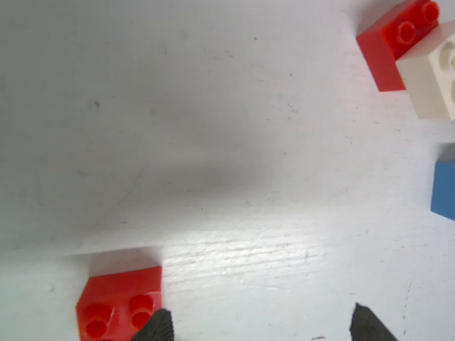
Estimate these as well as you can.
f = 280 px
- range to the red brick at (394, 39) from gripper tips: 5 in
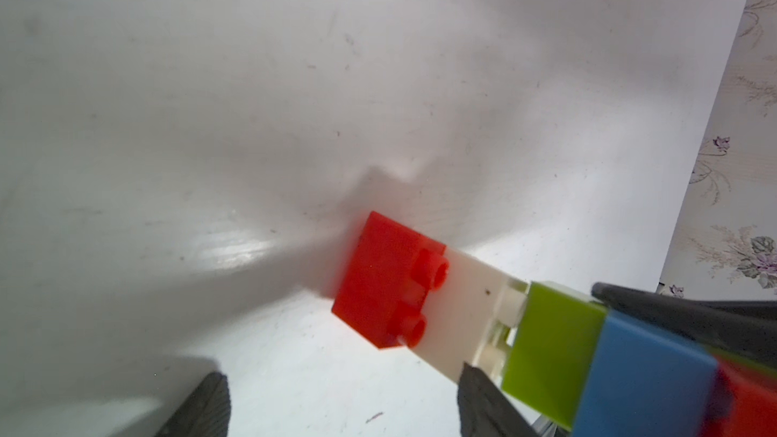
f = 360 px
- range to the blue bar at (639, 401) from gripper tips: 3 in
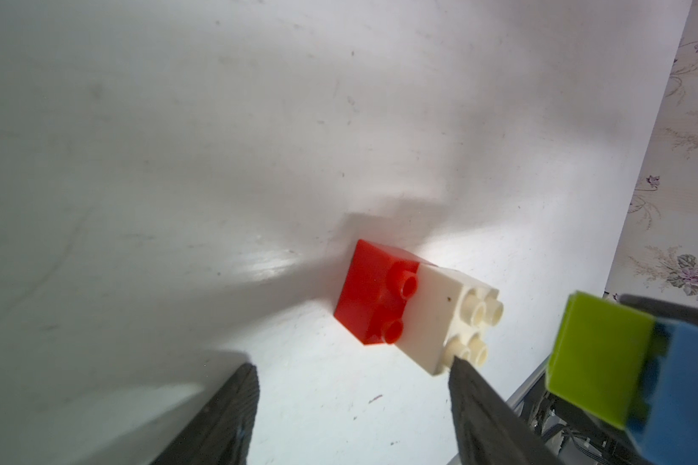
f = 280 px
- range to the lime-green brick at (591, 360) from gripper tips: 3 in
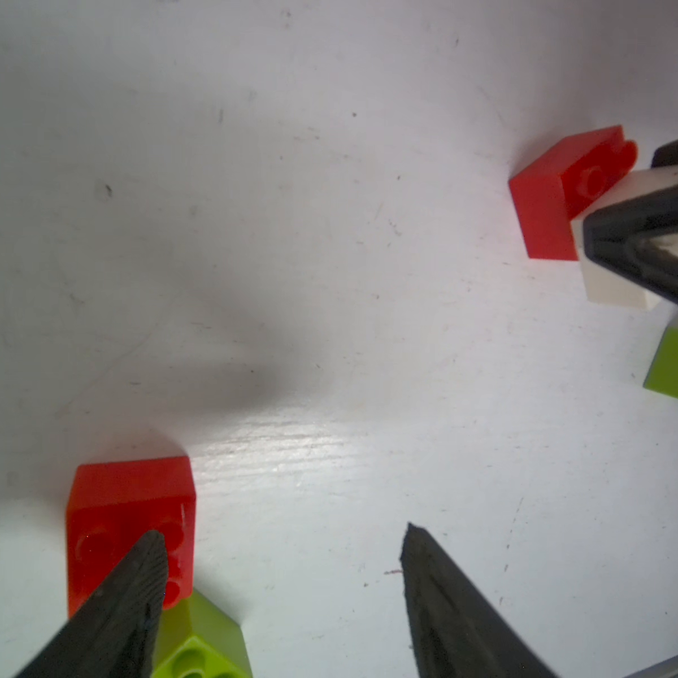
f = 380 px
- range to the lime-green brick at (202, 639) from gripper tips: 2 in
